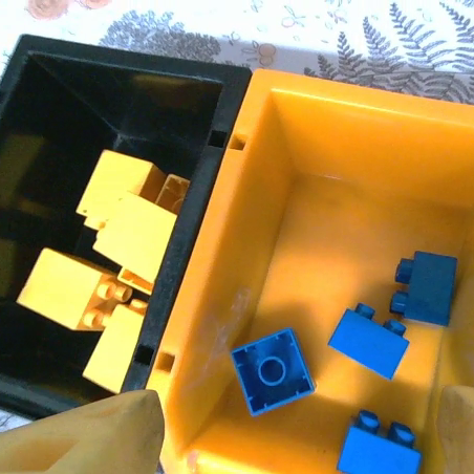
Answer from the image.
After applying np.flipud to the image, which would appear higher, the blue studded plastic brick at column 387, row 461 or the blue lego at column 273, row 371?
The blue studded plastic brick.

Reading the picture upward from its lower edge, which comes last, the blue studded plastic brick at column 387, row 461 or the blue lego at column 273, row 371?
The blue lego.

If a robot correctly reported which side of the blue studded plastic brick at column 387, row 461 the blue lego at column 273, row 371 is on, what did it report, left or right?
Left.

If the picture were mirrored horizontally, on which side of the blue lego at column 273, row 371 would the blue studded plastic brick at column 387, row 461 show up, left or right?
Left.

